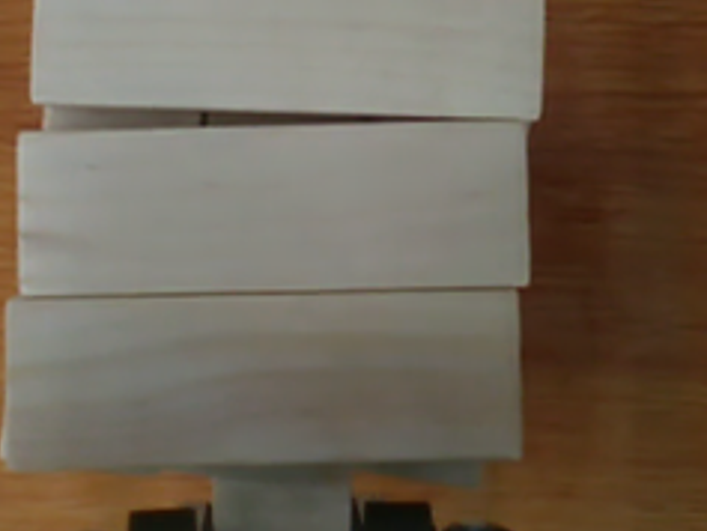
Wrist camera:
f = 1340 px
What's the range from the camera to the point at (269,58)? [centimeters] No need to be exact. approx. 20 cm
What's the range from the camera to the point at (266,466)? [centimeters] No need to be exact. approx. 20 cm
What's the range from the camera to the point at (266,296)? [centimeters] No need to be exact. approx. 20 cm
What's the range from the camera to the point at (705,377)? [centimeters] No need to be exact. approx. 30 cm
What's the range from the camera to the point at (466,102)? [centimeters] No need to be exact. approx. 20 cm
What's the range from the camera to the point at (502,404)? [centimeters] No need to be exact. approx. 20 cm
